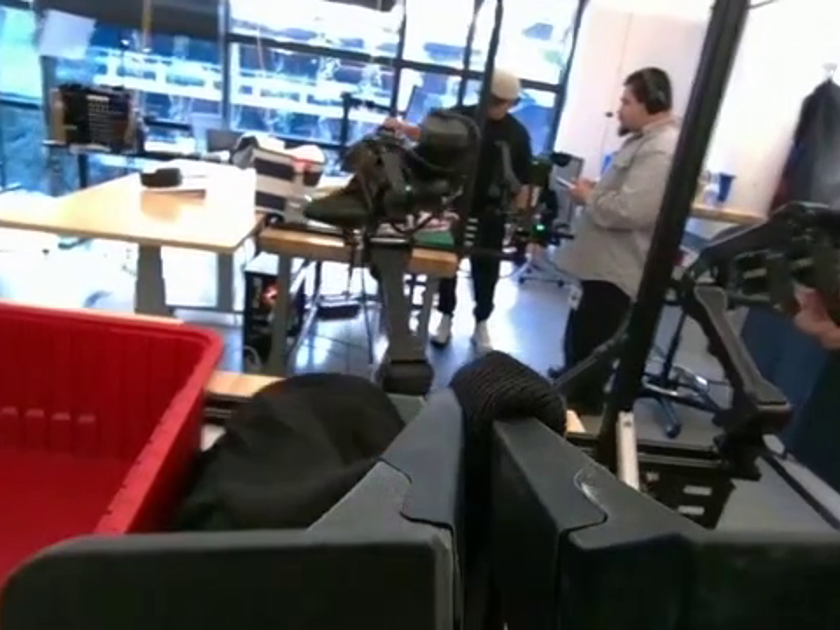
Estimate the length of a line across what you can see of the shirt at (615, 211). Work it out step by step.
Real size ≈ 59.3 cm
Edges: (594, 278), (642, 130)
Apparent size = sqrt((642 - 594)^2 + (278 - 130)^2) = 156 px
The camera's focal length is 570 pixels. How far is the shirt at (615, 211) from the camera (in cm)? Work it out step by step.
Depth = focal length * real size / apparent size = 570 * 59.3 / 156 = 216.7 cm
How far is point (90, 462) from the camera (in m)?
0.73
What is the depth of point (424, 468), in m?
0.07
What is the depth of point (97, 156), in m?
3.81
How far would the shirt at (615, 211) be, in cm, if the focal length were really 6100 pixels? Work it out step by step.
Depth = focal length * real size / apparent size = 6100 * 59.3 / 156 = 2318.8 cm
